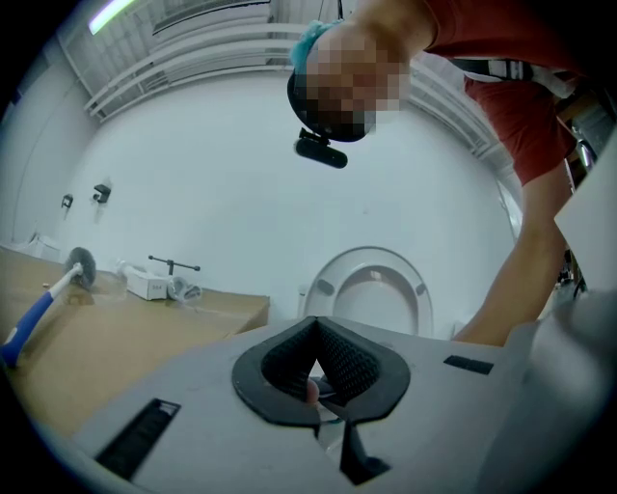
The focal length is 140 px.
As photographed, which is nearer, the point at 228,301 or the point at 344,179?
the point at 228,301

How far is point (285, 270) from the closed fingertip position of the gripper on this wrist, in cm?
44.0

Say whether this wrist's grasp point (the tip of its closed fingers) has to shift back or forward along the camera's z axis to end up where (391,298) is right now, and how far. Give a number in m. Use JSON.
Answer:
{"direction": "forward", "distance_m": 0.222}

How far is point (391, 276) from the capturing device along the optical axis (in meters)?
0.35

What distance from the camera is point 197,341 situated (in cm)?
13.5

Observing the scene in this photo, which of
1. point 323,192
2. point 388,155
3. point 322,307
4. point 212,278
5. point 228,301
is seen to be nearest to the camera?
point 322,307

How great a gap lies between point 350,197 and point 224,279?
644 millimetres

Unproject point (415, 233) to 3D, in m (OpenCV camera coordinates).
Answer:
(0.536, -0.061, 0.663)

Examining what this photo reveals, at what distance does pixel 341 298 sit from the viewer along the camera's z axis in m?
0.31

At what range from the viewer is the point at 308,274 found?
21.39 inches

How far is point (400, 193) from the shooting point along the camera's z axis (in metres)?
0.71

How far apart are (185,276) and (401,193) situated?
3.655 feet

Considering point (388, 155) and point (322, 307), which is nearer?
point (322, 307)

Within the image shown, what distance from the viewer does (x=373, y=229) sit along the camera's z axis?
632 mm

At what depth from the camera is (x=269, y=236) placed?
557mm

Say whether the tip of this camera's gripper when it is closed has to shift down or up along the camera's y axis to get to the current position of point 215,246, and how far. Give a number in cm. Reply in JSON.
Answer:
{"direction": "up", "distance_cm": 5.0}

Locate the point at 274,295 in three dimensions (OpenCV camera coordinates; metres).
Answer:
(-0.137, 0.183, 0.508)

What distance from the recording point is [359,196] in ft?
2.18

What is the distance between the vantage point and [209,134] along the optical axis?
645 millimetres

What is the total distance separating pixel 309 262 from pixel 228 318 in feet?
1.17

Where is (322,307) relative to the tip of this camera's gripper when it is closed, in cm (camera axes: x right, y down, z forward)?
(1.5, 7.9, 18.8)

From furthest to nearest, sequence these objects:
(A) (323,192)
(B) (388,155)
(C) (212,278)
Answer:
1. (B) (388,155)
2. (A) (323,192)
3. (C) (212,278)

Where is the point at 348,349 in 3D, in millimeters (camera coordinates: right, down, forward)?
(21, 58, 70)

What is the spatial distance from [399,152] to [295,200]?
33.05 inches

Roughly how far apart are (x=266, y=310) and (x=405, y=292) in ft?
1.35

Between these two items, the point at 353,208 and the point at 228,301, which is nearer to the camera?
the point at 228,301

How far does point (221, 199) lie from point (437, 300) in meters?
1.16
